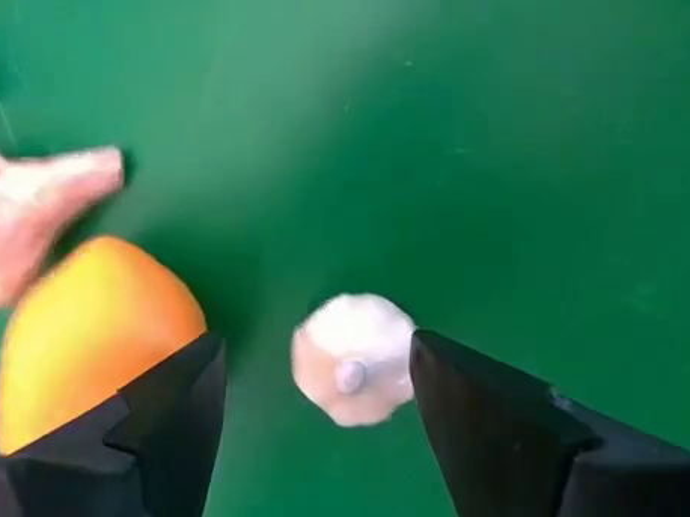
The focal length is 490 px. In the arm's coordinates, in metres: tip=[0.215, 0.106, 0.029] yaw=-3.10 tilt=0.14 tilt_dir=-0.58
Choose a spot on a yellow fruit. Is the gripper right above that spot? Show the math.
Yellow fruit: pixel (109, 315)
Where the gripper would land: (322, 337)
Gap right in the image ~ -0.048 m
Gap up in the image ~ 0.010 m
Image right, in the arm's axes = (cos(yaw), sin(yaw)) = (cos(-3.10), sin(-3.10)) = (-0.999, -0.042)
Image up, in the arm's axes = (-sin(yaw), cos(yaw)) = (0.042, -0.999)
Move = gap right * image right + gap up * image up = -0.048 * (-0.999, -0.042) + 0.010 * (0.042, -0.999) = (0.048, -0.008) m
New position = tip + move = (0.215, 0.106) + (0.048, -0.008) = (0.263, 0.098) m
Length of the move = sqrt(0.048**2 + (-0.008)**2) = 0.049 m
Lined up (within 0.02 m)? 0.049 >= 0.02, so no
